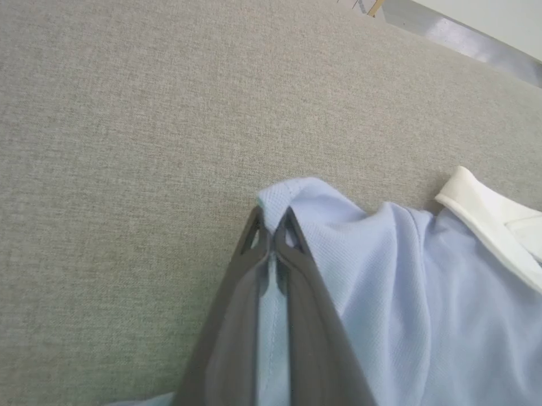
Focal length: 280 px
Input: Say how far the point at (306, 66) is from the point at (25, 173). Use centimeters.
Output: About 18.2 centimeters.
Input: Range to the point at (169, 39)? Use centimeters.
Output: About 16.7 centimeters.
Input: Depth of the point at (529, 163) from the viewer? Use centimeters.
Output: About 26.0 centimeters.
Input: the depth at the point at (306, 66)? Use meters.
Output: About 0.198 meters.
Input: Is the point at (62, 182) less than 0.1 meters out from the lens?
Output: Nope.
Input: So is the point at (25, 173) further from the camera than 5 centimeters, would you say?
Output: Yep.
